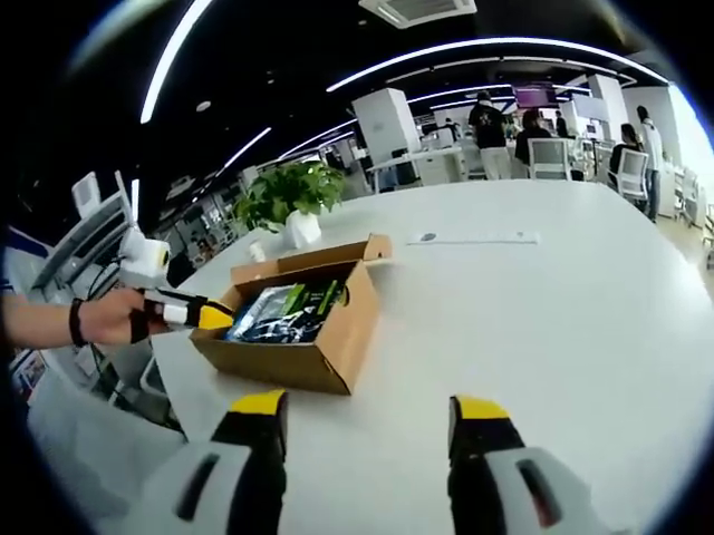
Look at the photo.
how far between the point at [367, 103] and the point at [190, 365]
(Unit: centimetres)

606.5 cm

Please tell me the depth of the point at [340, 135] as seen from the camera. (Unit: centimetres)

527.3 cm

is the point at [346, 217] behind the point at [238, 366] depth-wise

yes

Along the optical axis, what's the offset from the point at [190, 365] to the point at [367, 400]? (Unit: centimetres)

-16.5 cm

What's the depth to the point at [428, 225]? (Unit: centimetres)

58.6 cm

